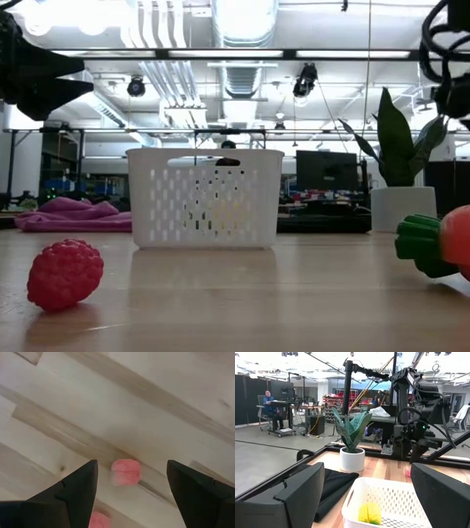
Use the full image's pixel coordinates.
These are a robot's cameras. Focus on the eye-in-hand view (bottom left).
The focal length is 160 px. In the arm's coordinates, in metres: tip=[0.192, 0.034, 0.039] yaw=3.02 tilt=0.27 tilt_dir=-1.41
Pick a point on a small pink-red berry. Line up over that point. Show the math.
Small pink-red berry: at (126, 472)
Spot straight below the gripper: (136, 452)
Offset right in the picture: about -0.010 m
Offset up in the picture: about -0.016 m
Picture right, in the arm's axes = (cos(yaw), sin(yaw)) = (cos(3.02), sin(3.02)) = (-0.993, 0.121)
Picture up, in the arm's axes = (-sin(yaw), cos(yaw)) = (-0.121, -0.993)
Move = offset right * picture right + offset up * picture up = -0.010 * (-0.993, 0.121) + (-0.016) * (-0.121, -0.993) = (0.012, 0.015) m
New position = tip + move = (0.192, 0.034) + (0.012, 0.015) = (0.204, 0.049) m
Length of the move = sqrt(0.012^2 + 0.015^2) = 0.019 m
Lined up already (within 0.02 m)? 0.019 < 0.02, so yes
